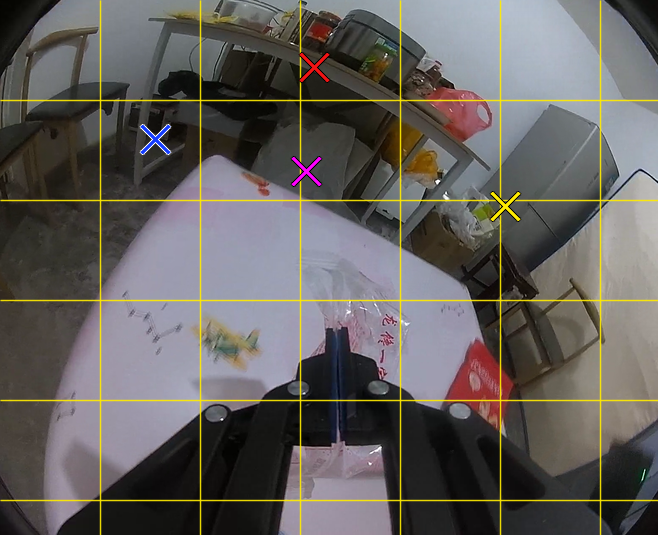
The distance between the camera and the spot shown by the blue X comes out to 45.2 inches.
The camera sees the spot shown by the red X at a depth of 22.0 inches.
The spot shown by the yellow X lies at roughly 63.6 inches from the camera.
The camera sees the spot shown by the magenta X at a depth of 47.8 inches.
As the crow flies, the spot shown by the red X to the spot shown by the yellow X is 68.1 inches.
